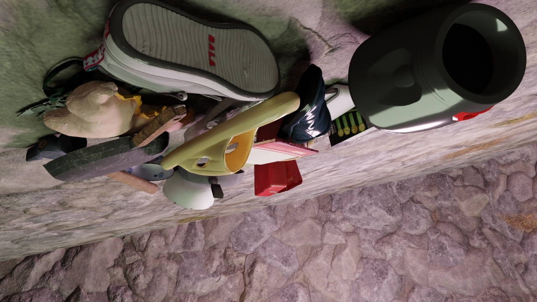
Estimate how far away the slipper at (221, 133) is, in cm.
60.8
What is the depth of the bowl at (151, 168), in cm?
91.5
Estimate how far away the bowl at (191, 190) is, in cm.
111.4
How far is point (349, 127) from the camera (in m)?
0.864
